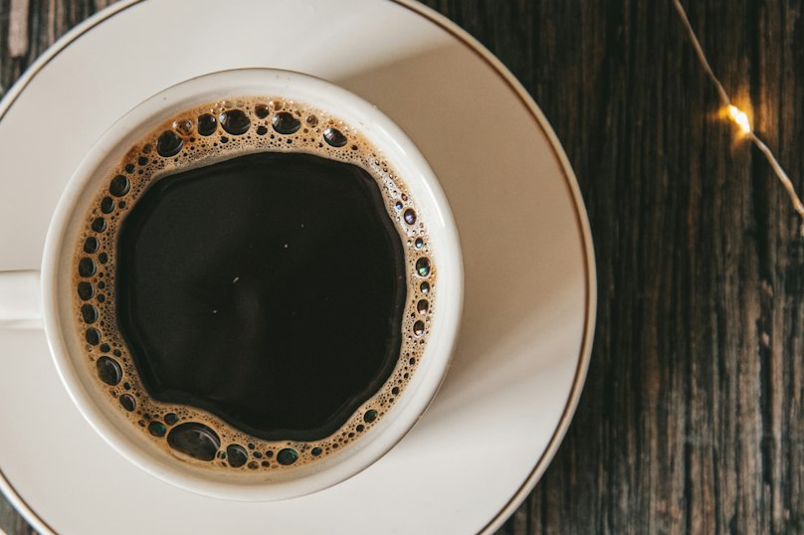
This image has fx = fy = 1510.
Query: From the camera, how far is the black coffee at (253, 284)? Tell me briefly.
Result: I'd say 32.9 cm.
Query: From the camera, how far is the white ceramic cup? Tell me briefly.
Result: I'd say 31.2 cm.
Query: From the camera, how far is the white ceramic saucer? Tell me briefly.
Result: I'd say 33.8 cm.
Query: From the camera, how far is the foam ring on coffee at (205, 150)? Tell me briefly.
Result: I'd say 33.1 cm.
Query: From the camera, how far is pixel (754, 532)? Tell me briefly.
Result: I'd say 37.0 cm.
